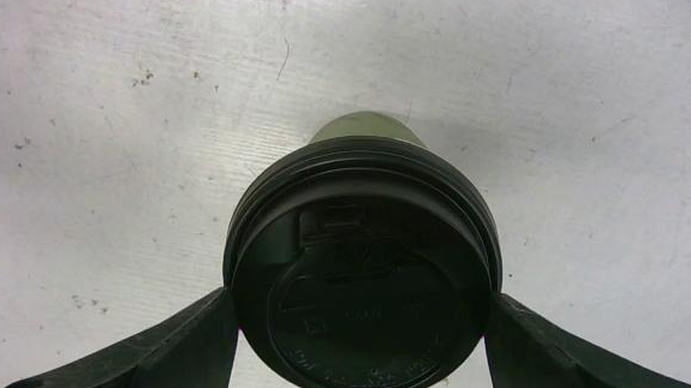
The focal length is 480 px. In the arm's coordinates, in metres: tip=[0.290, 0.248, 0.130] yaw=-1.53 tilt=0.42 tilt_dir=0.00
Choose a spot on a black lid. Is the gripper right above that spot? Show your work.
Black lid: at (361, 285)
Where the gripper would land: (360, 300)
Error right in the picture ≈ -0.001 m
Error up in the picture ≈ 0.011 m
Picture right, in the arm's axes = (cos(yaw), sin(yaw)) = (cos(-1.53), sin(-1.53)) = (0.041, -0.999)
Picture up, in the arm's axes = (-sin(yaw), cos(yaw)) = (0.999, 0.041)
Move = error right * picture right + error up * picture up = -0.001 * (0.041, -0.999) + 0.011 * (0.999, 0.041) = (0.011, 0.001) m
Goal = tip + move = (0.290, 0.248) + (0.011, 0.001) = (0.301, 0.249) m
Length of the move = sqrt(0.011^2 + 0.001^2) = 0.011 m
Lined up (within 0.02 m)? 0.011 < 0.02, so yes
